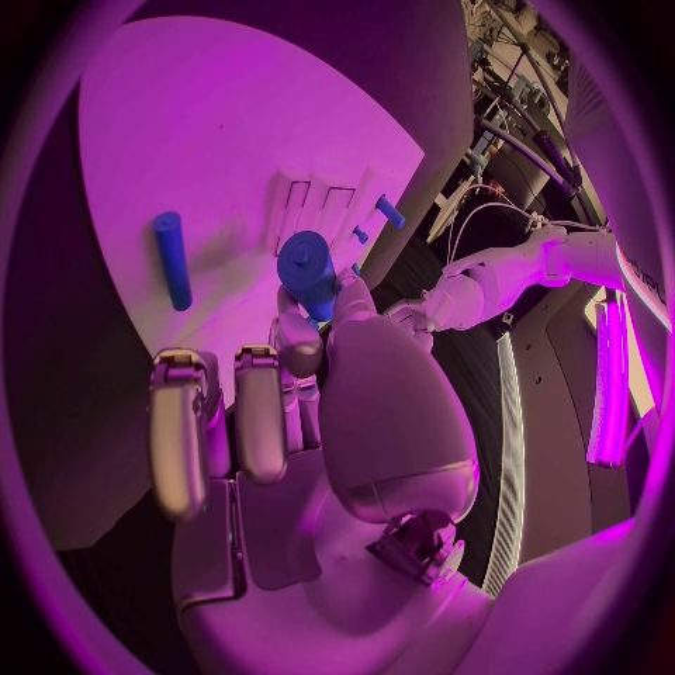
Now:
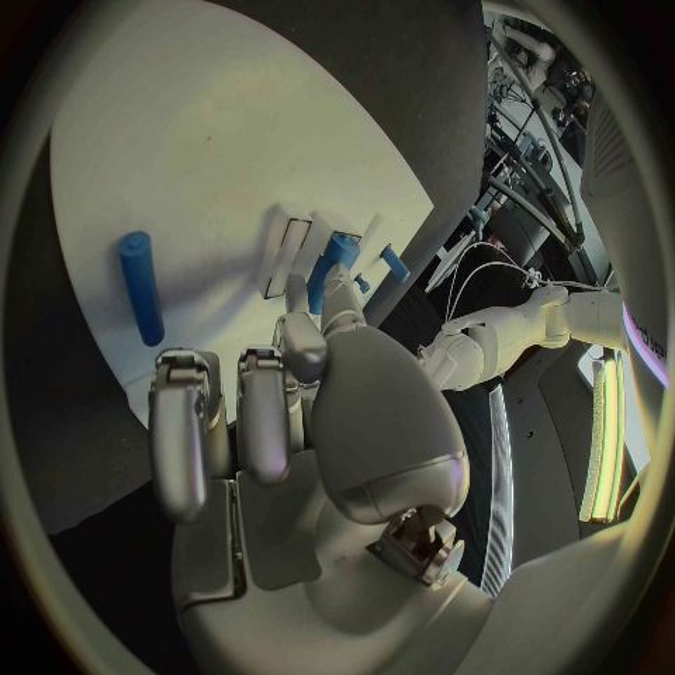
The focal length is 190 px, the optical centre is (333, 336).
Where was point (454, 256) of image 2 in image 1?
[454, 203]
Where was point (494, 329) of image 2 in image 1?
[493, 269]
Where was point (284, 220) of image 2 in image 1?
[287, 183]
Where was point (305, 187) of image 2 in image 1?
[302, 153]
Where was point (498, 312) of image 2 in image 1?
[497, 252]
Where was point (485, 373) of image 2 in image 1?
[487, 311]
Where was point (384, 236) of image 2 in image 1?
[378, 188]
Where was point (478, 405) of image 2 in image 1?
[486, 351]
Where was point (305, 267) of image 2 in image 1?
[308, 223]
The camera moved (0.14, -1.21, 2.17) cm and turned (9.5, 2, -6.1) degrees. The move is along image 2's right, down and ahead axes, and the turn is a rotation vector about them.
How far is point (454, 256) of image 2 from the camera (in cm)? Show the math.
In image 1: (454, 203)
Lens distortion: too large to triangulate
Depth ≈ 130.1 cm
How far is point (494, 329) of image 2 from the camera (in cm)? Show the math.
In image 1: (493, 269)
Lens distortion: too large to triangulate
Depth ≈ 28.5 cm
